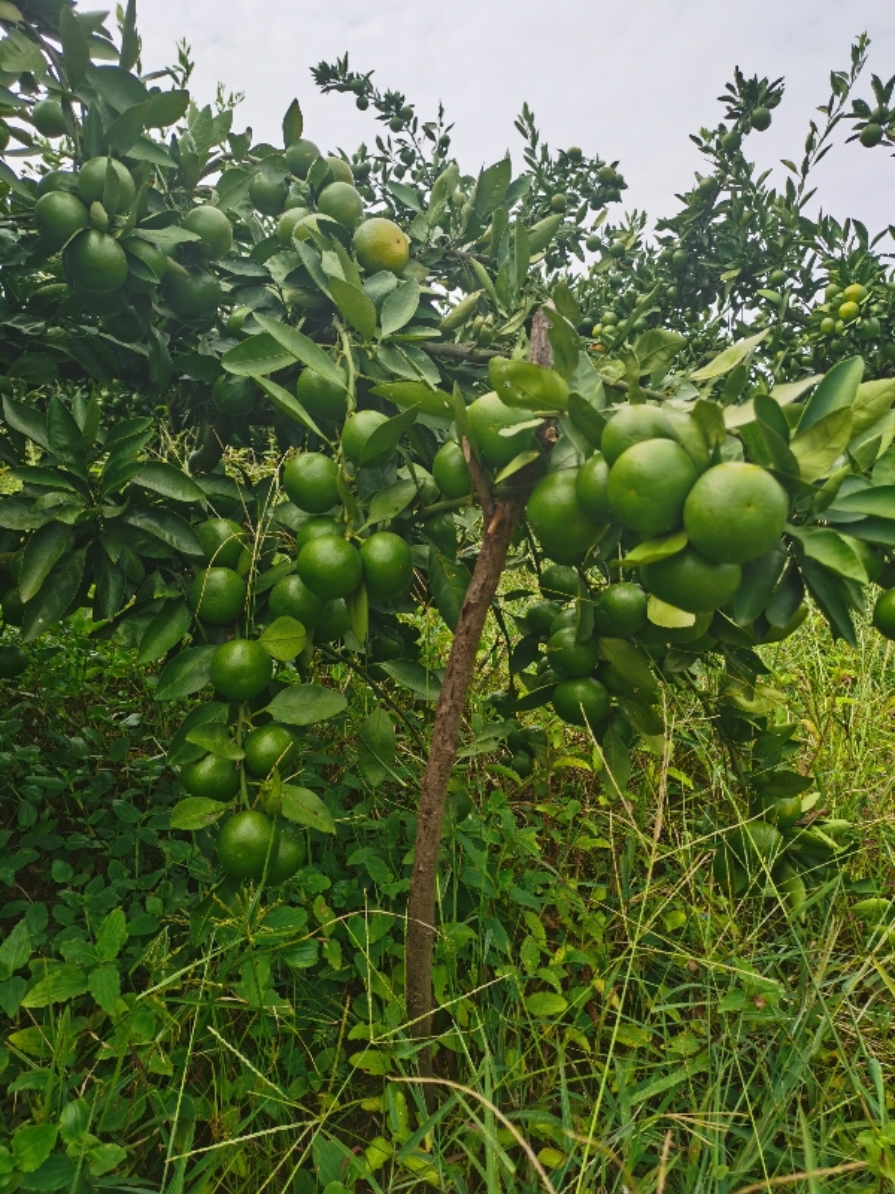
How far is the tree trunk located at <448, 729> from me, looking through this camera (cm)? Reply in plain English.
The tree trunk located at <448, 729> has a depth from the camera of 78.6 centimeters.
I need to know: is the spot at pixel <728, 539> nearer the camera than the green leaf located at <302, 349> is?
Yep
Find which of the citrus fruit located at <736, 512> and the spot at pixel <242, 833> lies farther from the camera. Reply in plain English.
Out of the citrus fruit located at <736, 512> and the spot at pixel <242, 833>, the one further from the camera is the spot at pixel <242, 833>.
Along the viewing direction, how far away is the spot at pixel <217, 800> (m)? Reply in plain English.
In camera coordinates, the spot at pixel <217, 800> has a depth of 0.820 meters.
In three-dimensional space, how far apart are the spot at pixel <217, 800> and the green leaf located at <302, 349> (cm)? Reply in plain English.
From the spot at pixel <217, 800> to the green leaf located at <302, 349> it is 37.6 centimeters.
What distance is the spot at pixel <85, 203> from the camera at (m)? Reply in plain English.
From where the picture was taken, the spot at pixel <85, 203> is about 0.900 meters away.
